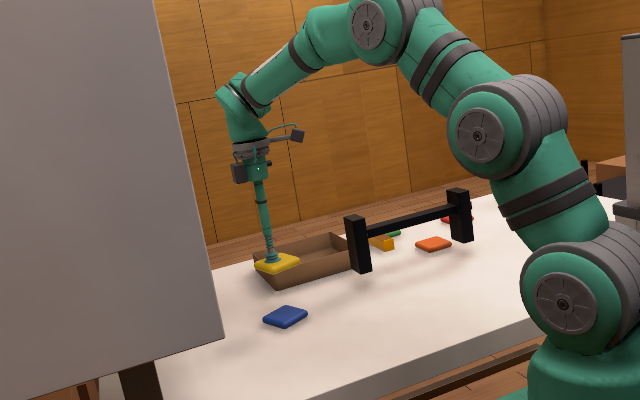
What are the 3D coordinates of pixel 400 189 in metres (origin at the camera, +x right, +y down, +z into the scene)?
(0.701, -0.091, 5.017)

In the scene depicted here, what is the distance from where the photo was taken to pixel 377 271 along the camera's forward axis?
1.325 meters

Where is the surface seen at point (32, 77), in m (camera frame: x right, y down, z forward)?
(-0.213, -0.091, 0.427)

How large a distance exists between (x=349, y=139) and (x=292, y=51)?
12.926 feet

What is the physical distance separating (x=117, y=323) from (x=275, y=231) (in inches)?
160.67

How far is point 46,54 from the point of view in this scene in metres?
0.428

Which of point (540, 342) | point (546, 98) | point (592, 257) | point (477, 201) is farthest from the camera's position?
point (540, 342)

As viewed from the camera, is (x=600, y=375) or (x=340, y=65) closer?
(x=600, y=375)

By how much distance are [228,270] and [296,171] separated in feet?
10.393

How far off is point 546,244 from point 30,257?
0.502 m

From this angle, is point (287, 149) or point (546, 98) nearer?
point (546, 98)

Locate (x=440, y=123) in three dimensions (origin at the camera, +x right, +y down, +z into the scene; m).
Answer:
(1.058, -0.672, 5.059)

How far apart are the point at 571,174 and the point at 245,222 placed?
4.039 meters

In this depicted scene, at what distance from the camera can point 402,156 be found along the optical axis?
497.3 cm

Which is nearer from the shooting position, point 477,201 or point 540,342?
point 477,201

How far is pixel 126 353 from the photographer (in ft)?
1.592

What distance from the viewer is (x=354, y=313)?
44.37 inches

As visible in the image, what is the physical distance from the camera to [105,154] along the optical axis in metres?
0.454

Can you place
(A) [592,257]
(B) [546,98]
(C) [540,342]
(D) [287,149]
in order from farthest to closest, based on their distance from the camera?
(D) [287,149]
(C) [540,342]
(B) [546,98]
(A) [592,257]

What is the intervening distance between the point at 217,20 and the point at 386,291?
3495mm

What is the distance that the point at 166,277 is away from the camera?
487mm

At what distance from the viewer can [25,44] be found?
422mm

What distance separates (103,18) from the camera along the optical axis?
0.438m
